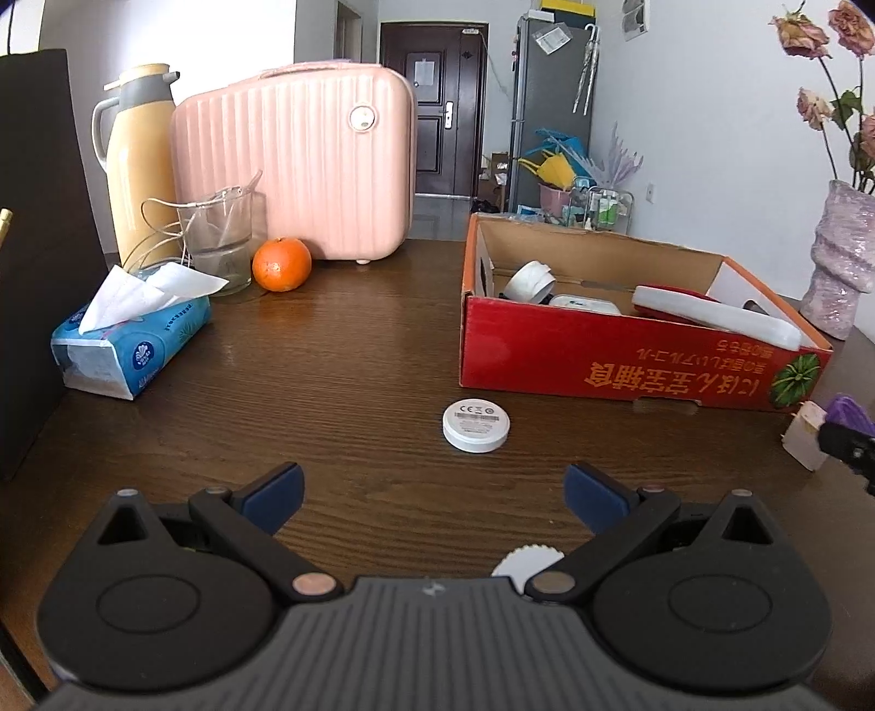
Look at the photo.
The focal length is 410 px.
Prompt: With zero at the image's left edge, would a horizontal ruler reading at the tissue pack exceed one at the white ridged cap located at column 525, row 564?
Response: no

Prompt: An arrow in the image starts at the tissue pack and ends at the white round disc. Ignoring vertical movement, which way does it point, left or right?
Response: right

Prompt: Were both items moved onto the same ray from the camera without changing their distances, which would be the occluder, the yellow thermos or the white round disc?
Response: the white round disc

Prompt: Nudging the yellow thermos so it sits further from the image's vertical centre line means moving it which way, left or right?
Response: left

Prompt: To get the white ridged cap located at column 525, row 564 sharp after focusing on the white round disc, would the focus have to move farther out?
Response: no

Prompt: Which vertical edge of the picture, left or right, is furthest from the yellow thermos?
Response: right

